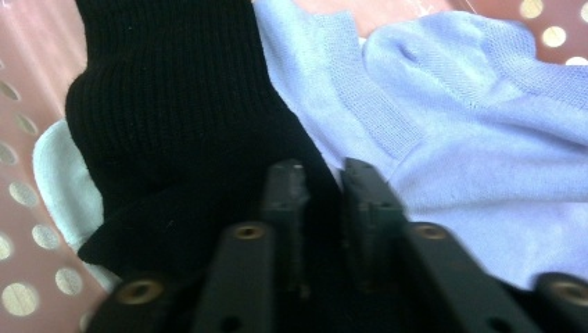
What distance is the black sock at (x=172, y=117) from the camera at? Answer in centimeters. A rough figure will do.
10

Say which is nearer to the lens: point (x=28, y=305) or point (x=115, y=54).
point (x=28, y=305)

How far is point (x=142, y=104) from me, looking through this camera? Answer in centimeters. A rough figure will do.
10

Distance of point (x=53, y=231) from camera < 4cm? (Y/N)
N

